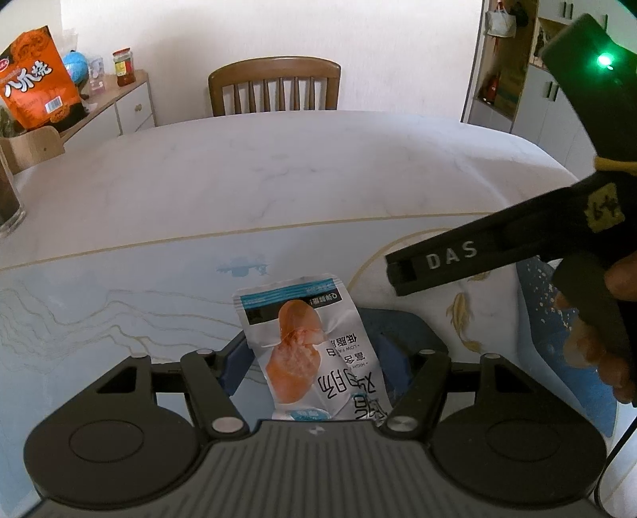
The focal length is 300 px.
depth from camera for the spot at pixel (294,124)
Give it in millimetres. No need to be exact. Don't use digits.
Four hundred six millimetres.
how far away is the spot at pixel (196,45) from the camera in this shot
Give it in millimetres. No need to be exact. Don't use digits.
Seven hundred sixty millimetres.
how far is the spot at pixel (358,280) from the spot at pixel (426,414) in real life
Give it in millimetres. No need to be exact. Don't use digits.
One hundred forty-six millimetres.
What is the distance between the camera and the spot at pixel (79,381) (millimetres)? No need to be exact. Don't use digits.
One hundred thirty-six millimetres.
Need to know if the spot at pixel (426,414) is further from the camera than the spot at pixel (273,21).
No.
